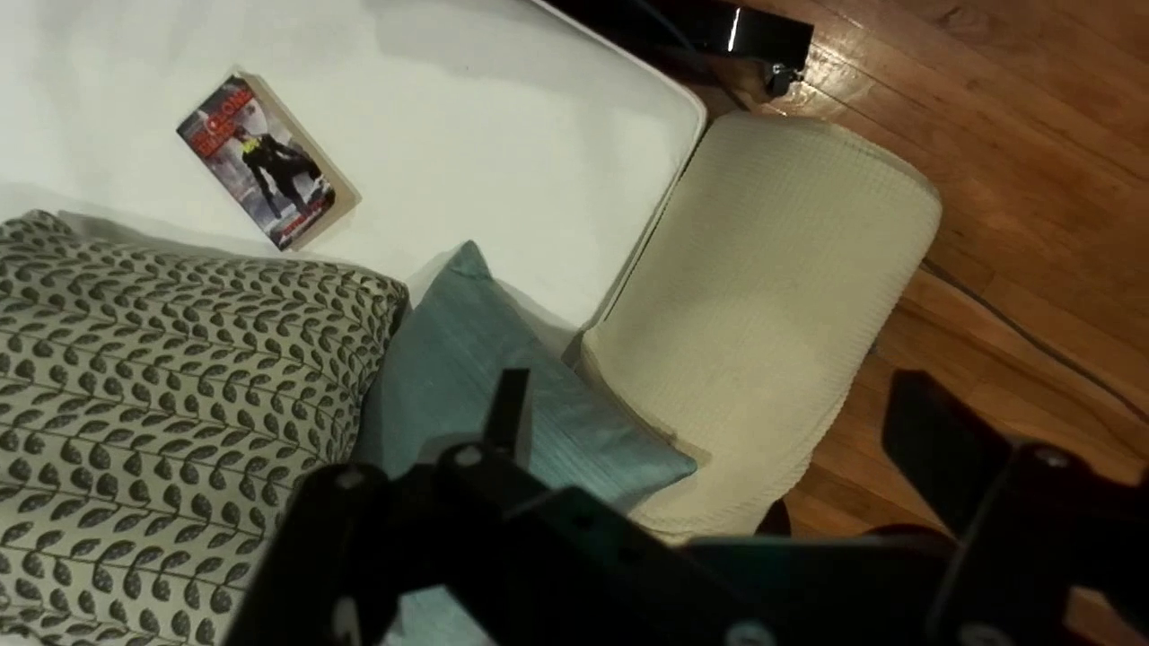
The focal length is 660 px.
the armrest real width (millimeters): 268
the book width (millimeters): 111
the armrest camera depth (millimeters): 650
